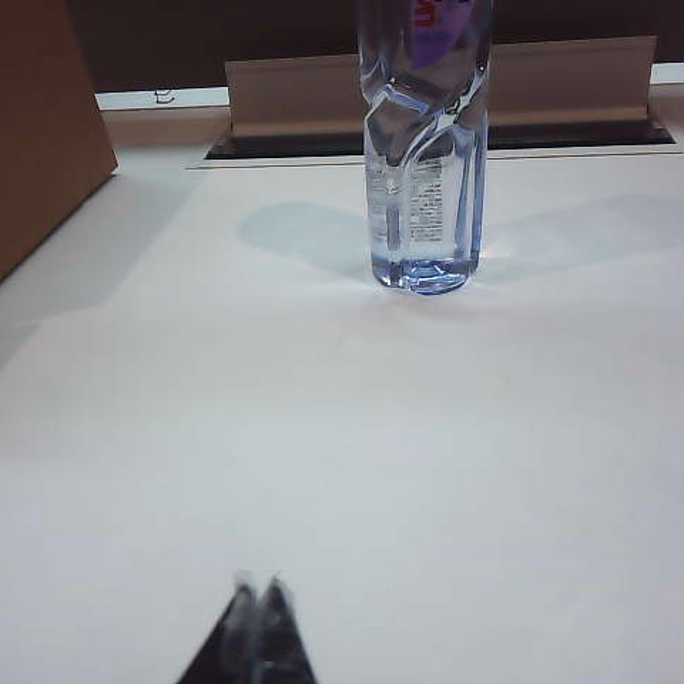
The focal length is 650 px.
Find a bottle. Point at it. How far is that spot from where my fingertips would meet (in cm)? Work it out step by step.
Where the fingertips would meet: at (263, 592), depth ~ 9.6 cm
Bottle: at (425, 143), depth ~ 31.2 cm
Ahead = object depth - fingertip depth = 31.2 - 9.6 = 21.6 cm
Right of the fingertips ~ 5.7 cm
Down from the fingertips ~ -13.2 cm
Straight-line distance = sqrt(ahead**2 + right**2 + down**2) = sqrt(21.6**2 + 5.7**2 + (-13.2)**2) = 25.9 cm
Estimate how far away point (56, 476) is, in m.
0.275
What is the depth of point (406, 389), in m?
0.298
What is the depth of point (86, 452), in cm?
28.6
